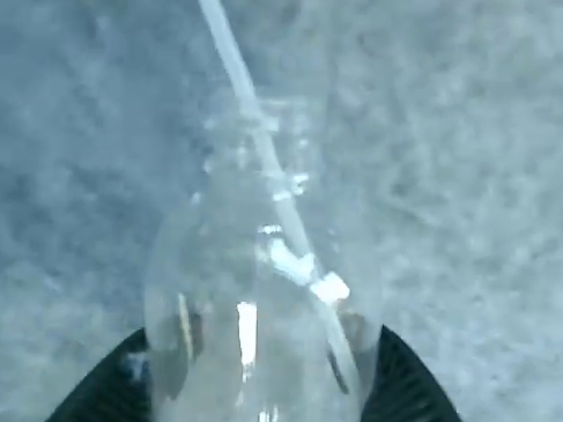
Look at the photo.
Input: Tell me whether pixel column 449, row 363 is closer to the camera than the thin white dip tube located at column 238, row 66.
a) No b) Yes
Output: a
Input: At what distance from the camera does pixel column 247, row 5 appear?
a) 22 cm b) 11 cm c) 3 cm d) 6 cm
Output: b
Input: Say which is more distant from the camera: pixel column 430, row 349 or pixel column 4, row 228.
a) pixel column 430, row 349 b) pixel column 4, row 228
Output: a
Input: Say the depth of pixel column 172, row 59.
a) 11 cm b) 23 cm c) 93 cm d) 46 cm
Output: a
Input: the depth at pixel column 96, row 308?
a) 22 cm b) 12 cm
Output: b
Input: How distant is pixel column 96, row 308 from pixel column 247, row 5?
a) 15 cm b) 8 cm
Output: b
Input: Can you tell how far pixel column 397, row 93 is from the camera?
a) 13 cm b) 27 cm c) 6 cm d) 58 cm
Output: a
